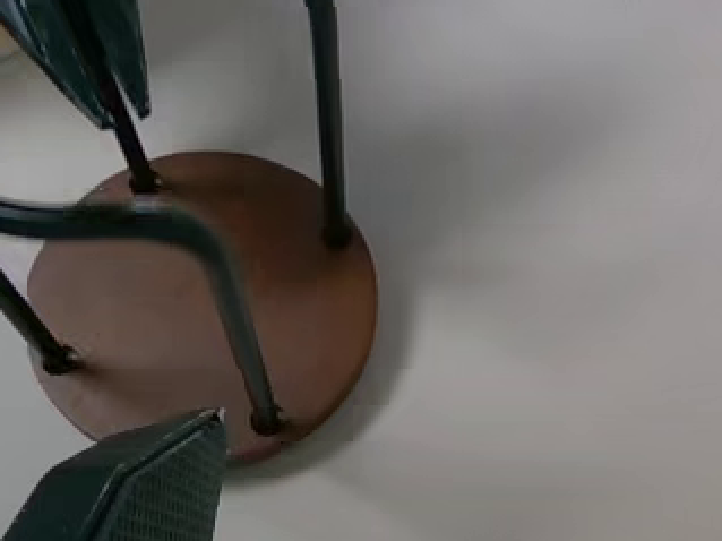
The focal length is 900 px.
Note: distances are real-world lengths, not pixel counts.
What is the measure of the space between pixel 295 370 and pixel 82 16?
4.34 inches

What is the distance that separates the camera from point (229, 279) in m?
0.200

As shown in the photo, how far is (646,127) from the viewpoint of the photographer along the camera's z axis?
1.042ft

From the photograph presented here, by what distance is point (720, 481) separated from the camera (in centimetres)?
25.0

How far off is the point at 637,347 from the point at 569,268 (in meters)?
0.034

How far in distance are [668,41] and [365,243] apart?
15.0 cm

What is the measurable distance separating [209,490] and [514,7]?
292 mm

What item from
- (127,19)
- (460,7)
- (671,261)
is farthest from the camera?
(460,7)

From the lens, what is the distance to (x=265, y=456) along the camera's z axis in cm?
25.8

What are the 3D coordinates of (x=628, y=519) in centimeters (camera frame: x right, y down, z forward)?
(7.6, 7.1, 24.5)

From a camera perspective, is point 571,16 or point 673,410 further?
point 571,16

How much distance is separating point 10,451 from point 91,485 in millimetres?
209

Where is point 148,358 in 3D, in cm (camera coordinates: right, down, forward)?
(-6.3, 2.7, 27.2)

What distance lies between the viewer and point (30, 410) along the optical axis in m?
0.273

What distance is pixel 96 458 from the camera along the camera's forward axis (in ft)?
0.272

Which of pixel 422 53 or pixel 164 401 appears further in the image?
pixel 422 53

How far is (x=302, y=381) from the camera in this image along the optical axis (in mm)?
266

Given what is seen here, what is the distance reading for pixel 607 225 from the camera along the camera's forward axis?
0.296m

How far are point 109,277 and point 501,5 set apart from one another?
180 mm

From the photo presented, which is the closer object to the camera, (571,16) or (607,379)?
(607,379)

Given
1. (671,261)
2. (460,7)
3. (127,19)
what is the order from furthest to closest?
(460,7) → (671,261) → (127,19)

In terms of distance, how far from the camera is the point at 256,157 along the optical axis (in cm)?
30.9

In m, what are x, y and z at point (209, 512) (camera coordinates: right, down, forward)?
(-0.016, 0.026, 0.096)
